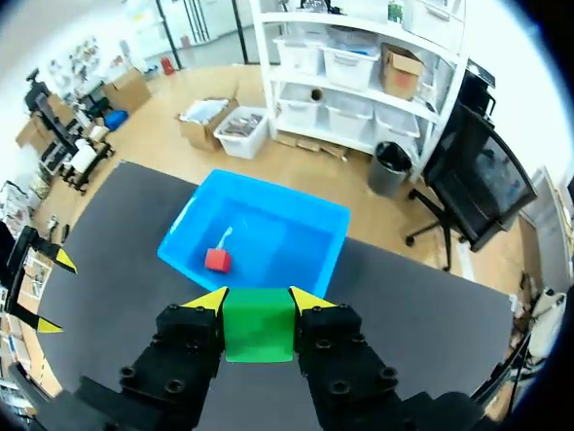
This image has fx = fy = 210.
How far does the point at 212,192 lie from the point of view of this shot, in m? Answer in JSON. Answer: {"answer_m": 0.326}
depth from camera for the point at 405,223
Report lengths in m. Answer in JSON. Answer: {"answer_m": 1.128}
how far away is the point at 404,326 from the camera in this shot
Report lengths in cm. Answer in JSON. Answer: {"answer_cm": 24.2}
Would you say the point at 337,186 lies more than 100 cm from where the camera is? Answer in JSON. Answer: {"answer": true}
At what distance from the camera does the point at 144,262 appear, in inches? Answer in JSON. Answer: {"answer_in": 12.0}
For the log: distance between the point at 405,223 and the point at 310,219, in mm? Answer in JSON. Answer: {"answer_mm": 1071}
